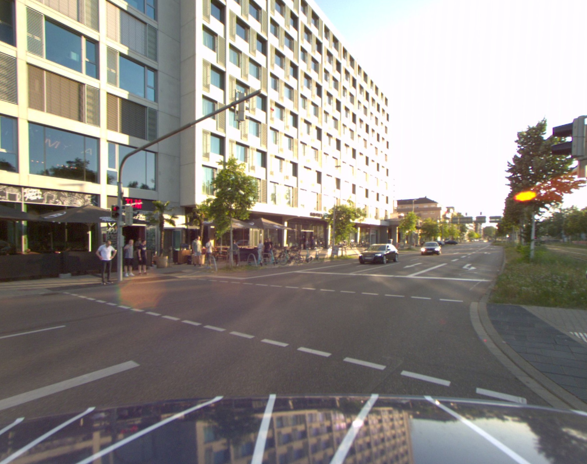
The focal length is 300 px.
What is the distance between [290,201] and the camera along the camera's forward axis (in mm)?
33000

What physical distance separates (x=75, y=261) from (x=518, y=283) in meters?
17.2

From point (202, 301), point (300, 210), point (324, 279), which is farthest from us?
point (300, 210)

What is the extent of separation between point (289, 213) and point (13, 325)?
2717cm

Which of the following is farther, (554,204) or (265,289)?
(554,204)

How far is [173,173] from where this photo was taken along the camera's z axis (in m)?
23.8

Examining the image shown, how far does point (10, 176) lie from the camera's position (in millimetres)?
15341

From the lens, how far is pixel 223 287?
38.0ft

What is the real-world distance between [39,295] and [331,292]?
10023mm

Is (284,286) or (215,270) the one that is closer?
(284,286)

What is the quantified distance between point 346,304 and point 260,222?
20.0 meters

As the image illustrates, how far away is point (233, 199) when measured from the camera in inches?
657

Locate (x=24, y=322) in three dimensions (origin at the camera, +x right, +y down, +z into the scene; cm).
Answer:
(-609, 205, 635)

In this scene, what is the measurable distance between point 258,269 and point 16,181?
14188mm

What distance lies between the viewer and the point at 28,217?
12.3m

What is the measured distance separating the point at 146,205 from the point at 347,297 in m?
18.6

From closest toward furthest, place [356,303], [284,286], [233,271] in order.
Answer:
[356,303] < [284,286] < [233,271]

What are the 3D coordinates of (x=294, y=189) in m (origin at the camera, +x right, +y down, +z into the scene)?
(-0.06, -4.63, 33.57)

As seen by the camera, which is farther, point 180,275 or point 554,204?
point 554,204

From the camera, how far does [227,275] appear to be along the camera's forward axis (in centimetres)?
1606

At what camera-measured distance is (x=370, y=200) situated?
2191 inches

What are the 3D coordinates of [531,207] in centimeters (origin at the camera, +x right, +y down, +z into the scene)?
(1280, -131, 1740)

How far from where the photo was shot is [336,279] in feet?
44.1
